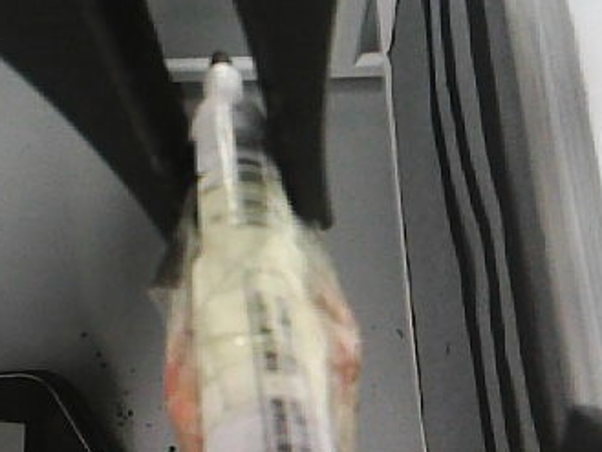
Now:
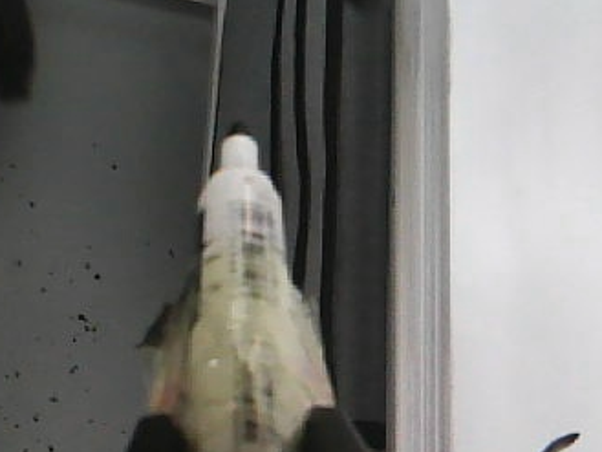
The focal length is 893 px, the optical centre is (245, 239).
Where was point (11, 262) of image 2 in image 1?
hidden
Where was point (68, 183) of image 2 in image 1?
hidden
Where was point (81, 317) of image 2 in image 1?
hidden
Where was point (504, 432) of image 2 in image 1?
out of view
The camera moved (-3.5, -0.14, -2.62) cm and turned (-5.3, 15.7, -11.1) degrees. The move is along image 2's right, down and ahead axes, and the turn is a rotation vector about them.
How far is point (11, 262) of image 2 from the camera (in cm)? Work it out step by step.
In image 1: hidden, so can't triangulate
Depth by eye ≈ 107.3 cm
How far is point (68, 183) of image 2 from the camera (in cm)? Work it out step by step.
In image 1: hidden, so can't triangulate
Depth by eye ≈ 112.3 cm
